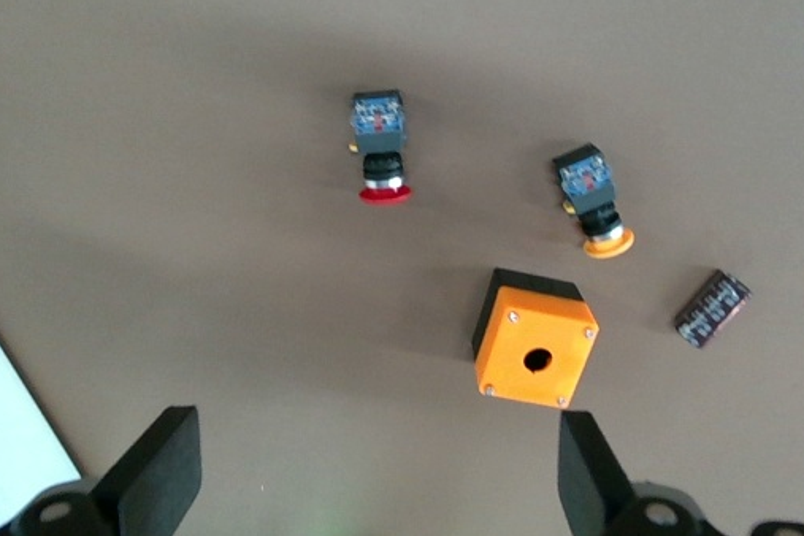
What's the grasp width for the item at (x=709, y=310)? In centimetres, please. 3
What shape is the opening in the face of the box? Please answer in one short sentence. The opening is round.
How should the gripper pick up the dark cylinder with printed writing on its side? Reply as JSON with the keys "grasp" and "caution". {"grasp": "close the fingers across its narrow width, around the middle of the curved side", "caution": "it is round and could roll, so line up before closing and squeeze gently"}
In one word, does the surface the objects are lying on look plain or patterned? Plain
